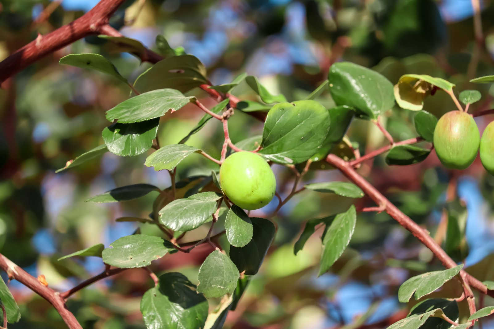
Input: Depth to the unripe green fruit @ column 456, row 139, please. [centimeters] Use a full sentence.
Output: Relative to the camera, the unripe green fruit @ column 456, row 139 sits at a depth of 35.1 cm.
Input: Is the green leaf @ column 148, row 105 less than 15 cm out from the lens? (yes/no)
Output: No
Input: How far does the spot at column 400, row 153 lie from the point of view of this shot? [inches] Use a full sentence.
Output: Seen from the camera, the spot at column 400, row 153 lies at a depth of 15.6 in.
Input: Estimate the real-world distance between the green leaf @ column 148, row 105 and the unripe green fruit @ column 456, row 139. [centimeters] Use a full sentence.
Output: The real-world distance between the green leaf @ column 148, row 105 and the unripe green fruit @ column 456, row 139 is approximately 15.0 cm.
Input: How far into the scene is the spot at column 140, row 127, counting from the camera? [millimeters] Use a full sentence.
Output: Along the camera's viewing axis, the spot at column 140, row 127 is 351 mm out.
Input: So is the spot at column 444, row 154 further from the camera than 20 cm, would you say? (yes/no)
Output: Yes
